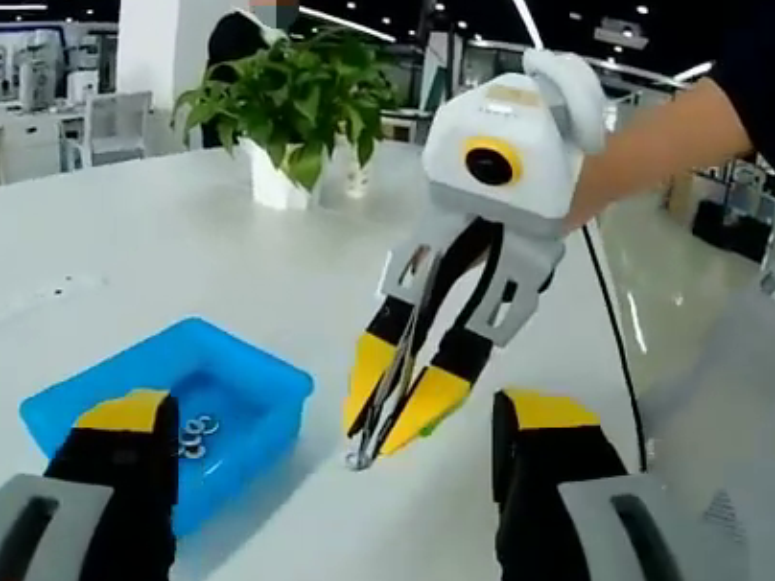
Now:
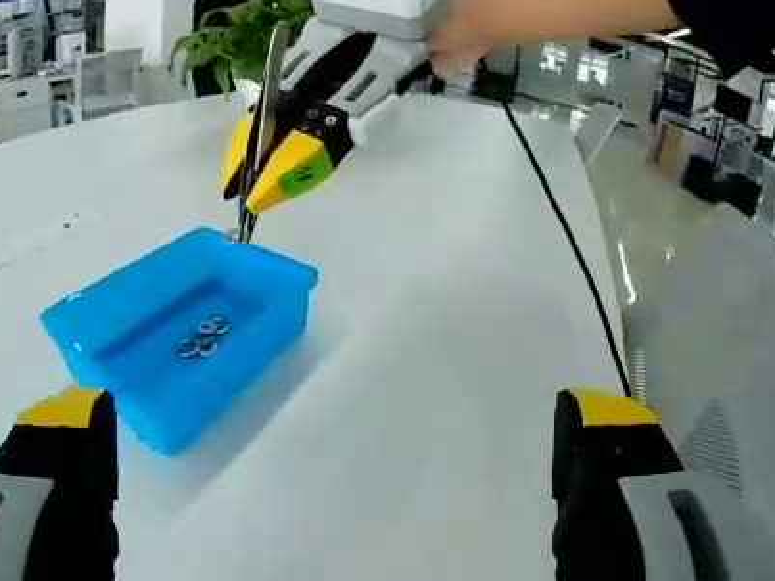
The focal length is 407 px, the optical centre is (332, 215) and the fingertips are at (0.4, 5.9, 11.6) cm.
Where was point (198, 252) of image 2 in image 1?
[188, 342]
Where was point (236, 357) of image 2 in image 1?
[226, 462]
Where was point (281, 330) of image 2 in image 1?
[273, 437]
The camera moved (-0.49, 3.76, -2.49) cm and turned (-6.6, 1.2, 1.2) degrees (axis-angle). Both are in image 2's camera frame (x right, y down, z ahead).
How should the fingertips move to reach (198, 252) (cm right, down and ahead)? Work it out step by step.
In image 1: (188, 342)
Lens distortion: too large to triangulate
Depth by eye ≈ 33.2 cm
Right of the camera ≈ -11.4 cm
Down from the camera ≈ 3.1 cm
From the fingertips = (right, down, depth) - fingertips = (-11.4, 3.1, 33.2) - (0.4, 5.9, 11.6) = (-11.8, -2.8, 21.6) cm
Between the fingers? no
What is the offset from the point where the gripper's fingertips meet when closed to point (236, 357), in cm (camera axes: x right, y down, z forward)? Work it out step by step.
In image 1: (226, 462)
Lens distortion: too large to triangulate
Depth by eye ≈ 22.6 cm
Right of the camera ≈ -5.7 cm
Down from the camera ≈ 8.5 cm
From the fingertips = (right, down, depth) - fingertips = (-5.7, 8.5, 22.6) - (0.4, 5.9, 11.6) = (-6.1, 2.6, 11.0) cm
Between the fingers? no
